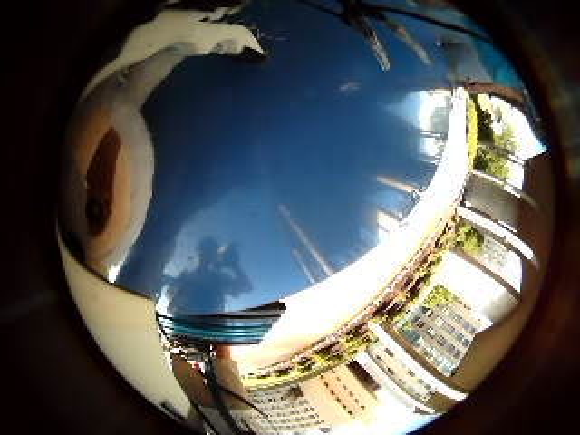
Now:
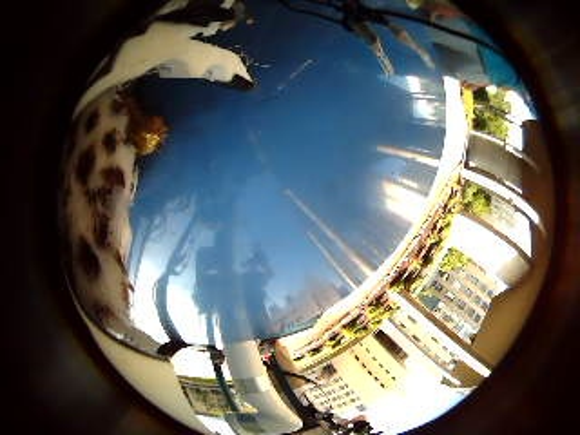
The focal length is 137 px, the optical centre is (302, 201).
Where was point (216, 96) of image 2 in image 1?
on the gripper
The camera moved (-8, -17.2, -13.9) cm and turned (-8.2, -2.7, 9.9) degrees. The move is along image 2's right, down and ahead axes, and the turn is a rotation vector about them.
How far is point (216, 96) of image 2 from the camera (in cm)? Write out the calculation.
Same point in image 1: it moves with the camera, so can't triangulate
Depth ≈ 5.8 cm
